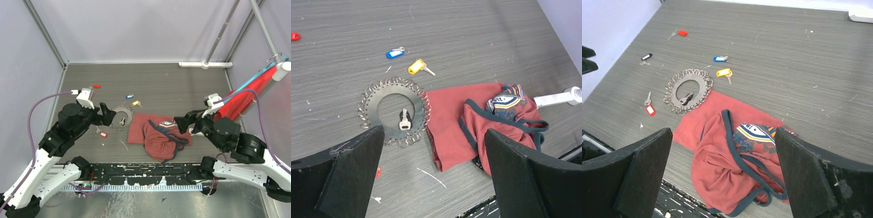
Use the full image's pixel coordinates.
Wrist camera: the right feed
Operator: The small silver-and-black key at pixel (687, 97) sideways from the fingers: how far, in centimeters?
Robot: left by 11.7 centimeters
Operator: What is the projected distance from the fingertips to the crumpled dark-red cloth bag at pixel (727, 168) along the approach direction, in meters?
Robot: 0.073 meters
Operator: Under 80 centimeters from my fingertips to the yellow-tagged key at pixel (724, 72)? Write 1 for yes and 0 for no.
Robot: 1
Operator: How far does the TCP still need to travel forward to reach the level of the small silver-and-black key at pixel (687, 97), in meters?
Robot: 0.317 meters
